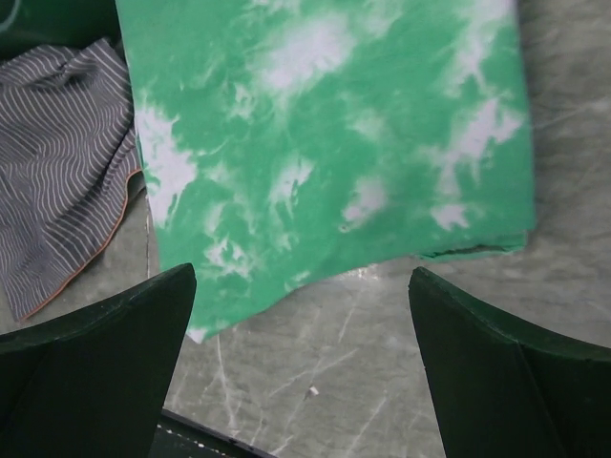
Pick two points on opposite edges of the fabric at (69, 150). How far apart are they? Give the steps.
Real size ≈ 21.0 cm
Opposite edges: (69, 49), (69, 280)
Size in pixels = 280 - 49 = 231 px
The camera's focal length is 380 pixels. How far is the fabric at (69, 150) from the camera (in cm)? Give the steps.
Depth = focal length · real size / size in pixels = 380 · 21.0 / 231 = 34.5 cm
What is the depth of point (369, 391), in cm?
27.5
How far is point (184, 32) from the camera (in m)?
0.251
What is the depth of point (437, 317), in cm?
11.4
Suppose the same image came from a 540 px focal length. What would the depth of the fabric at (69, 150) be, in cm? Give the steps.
Depth = focal length · real size / size in pixels = 540 · 21.0 / 231 = 49.1 cm
